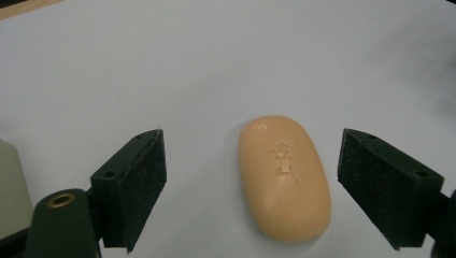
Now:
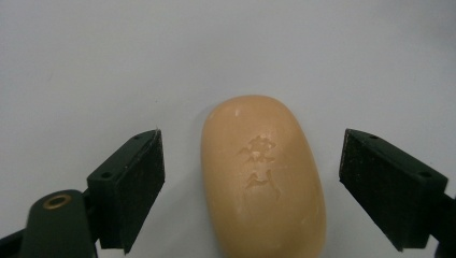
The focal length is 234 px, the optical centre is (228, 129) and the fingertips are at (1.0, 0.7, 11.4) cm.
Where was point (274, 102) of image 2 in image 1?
[291, 121]
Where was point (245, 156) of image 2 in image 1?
[273, 155]
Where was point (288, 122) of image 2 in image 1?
[302, 134]
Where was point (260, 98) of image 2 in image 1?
[281, 117]
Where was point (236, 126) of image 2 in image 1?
[265, 135]
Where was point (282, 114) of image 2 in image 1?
[297, 129]
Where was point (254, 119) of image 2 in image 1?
[278, 131]
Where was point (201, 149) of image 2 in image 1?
[239, 152]
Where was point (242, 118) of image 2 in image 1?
[269, 130]
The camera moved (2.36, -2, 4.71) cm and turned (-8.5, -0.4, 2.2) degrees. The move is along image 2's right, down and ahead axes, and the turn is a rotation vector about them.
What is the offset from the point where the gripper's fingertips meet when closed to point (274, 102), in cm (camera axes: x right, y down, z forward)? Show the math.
Match in image 1: (291, 121)
Lens distortion: small
Without the rotation = (291, 121) rotated by (8.5, 0.4, -2.2) degrees = (293, 83)
Parallax in x = 293 − 274 = 19 px
Pixels from centre = 293 − 228 = 65 px
Depth = (focal length × move right − pixels from centre × move ahead) ÷ parallax = (234 × 2.36 − 65 × 4.71) ÷ 19 = (552.24 − 306.15) ÷ 19 = 246.09 ÷ 19 = 13.0 cm
Right of the camera = (x − centre x) × depth ÷ focal length = (274 − 228) × 13.0 ÷ 234 = 2.6 cm
Down from the camera = (y − centre y) × depth ÷ focal length = (102 − 129) × 13.0 ÷ 234 = -1.5 cm
Offset = (right, down, depth) − fingertips = (2.6, -1.5, 13.0) − (1.0, 0.7, 11.4) = (1.6, -2.2, 1.6) cm
Between the fingers? no
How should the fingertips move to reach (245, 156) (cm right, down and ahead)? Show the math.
Match in image 1: (273, 155)
Lens distortion: small
Without the rotation = (273, 155) rotated by (8.5, 0.4, -2.2) degrees = (275, 118)
Parallax in y = 118 − 156 = -38 px
Pixels from centre = 118 − 129 = -11 px
Depth = (focal length × move down − pixels from centre × move ahead) ÷ parallax = (234 × (-2) − (-11) × 4.71) ÷ (-38) = (-468 − (-51.81)) ÷ (-38) = -416.19 ÷ (-38) = 11.0 cm
Right of the camera = (x − centre x) × depth ÷ focal length = (245 − 228) × 11.0 ÷ 234 = 0.8 cm
Down from the camera = (y − centre y) × depth ÷ focal length = (156 − 129) × 11.0 ÷ 234 = 1.3 cm
Offset = (right, down, depth) − fingertips = (0.8, 1.3, 11.0) − (1.0, 0.7, 11.4) = (-0.2, 0.6, -0.4) cm
Between the fingers? yes
